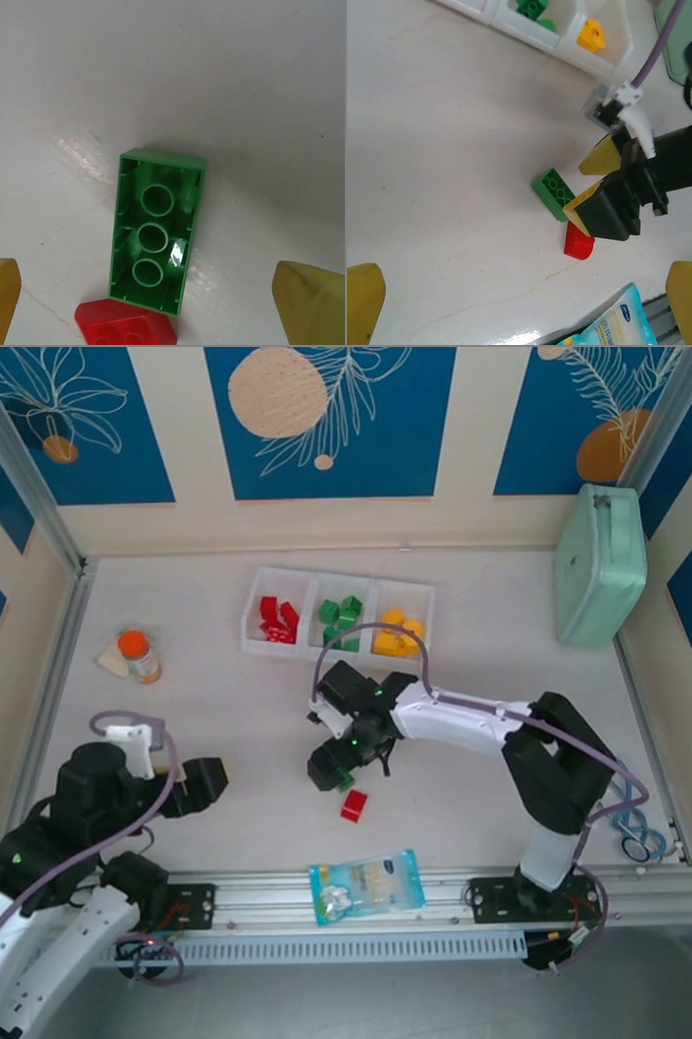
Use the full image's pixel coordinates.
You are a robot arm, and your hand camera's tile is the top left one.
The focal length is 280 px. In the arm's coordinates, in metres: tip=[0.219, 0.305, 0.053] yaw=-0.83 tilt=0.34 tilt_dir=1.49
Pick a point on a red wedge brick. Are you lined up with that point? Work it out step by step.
Red wedge brick: at (125, 327)
Going straight down, the gripper lands at: (158, 247)
Gap right in the picture ≈ -0.014 m
Gap up in the picture ≈ -0.042 m
Picture right, in the arm's axes = (cos(yaw), sin(yaw)) = (cos(-0.83), sin(-0.83)) = (0.675, -0.738)
Picture up, in the arm's axes = (-sin(yaw), cos(yaw)) = (0.738, 0.675)
Move = gap right × picture right + gap up × picture up = -0.014 × (0.675, -0.738) + (-0.042) × (0.738, 0.675) = (-0.040, -0.018) m
Target = tip + move = (0.219, 0.305) + (-0.040, -0.018) = (0.179, 0.287) m
Distance to move = √((-0.040)² + (-0.018)²) = 0.044 m
Lined up (within 0.02 m)? 0.044 ≥ 0.02, so no
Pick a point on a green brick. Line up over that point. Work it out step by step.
Green brick: at (155, 234)
Going straight down, the gripper lands at: (158, 247)
Gap right in the picture ≈ -0.002 m
Gap up in the picture ≈ 0.004 m
Picture right, in the arm's axes = (cos(yaw), sin(yaw)) = (cos(-0.83), sin(-0.83)) = (0.675, -0.738)
Picture up, in the arm's axes = (-sin(yaw), cos(yaw)) = (0.738, 0.675)
Move = gap right × picture right + gap up × picture up = -0.002 × (0.675, -0.738) + 0.004 × (0.738, 0.675) = (0.002, 0.004) m
Target = tip + move = (0.219, 0.305) + (0.002, 0.004) = (0.221, 0.309) m
Distance to move = √(0.002² + 0.004²) = 0.004 m
Lined up before moving (within 0.02 m)? 0.004 < 0.02, so yes
